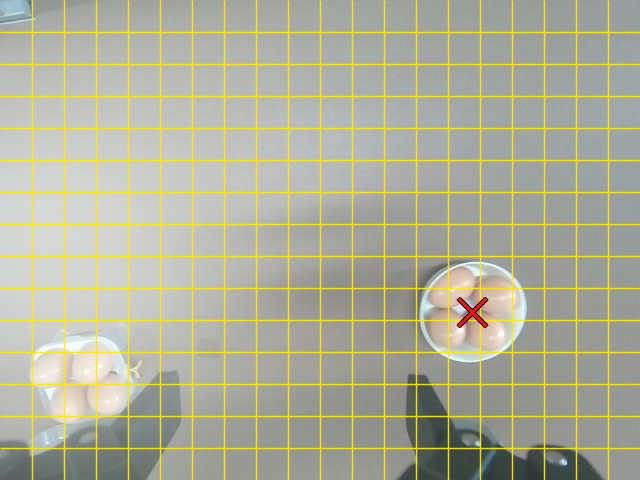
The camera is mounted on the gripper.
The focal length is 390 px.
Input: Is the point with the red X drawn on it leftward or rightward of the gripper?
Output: Right
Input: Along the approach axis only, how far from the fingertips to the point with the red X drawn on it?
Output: 292 mm
